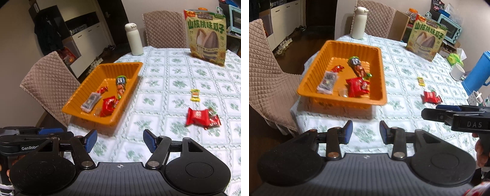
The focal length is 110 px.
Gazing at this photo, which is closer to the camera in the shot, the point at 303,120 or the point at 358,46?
the point at 303,120

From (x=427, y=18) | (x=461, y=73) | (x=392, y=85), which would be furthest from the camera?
(x=461, y=73)

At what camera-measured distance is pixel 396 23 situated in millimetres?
1121

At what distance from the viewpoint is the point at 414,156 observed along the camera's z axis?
2.17 inches

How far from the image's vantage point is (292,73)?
129.7cm

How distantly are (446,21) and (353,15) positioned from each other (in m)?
1.15

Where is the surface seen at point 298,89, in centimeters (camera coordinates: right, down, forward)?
(-15.8, -1.4, 22.9)

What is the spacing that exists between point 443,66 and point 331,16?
2761mm

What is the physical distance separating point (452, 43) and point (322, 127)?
1743 mm

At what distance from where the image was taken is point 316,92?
300 mm

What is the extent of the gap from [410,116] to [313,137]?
296 millimetres

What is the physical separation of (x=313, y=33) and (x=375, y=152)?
9.225ft

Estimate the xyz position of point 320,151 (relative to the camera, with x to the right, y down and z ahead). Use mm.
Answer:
(-102, 125, 212)

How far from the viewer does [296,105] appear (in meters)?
0.28

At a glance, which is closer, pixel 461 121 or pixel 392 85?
pixel 461 121

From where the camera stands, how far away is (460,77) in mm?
516

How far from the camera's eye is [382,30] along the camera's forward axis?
3.610 ft

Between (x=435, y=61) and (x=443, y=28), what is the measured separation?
250 millimetres

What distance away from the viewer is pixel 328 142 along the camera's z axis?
7.5 cm

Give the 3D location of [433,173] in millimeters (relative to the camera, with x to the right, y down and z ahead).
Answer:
(34, 39, 38)

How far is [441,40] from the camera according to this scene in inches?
18.42

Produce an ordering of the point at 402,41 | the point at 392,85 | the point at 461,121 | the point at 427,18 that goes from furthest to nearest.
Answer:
the point at 402,41, the point at 427,18, the point at 392,85, the point at 461,121

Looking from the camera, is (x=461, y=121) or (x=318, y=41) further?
(x=318, y=41)
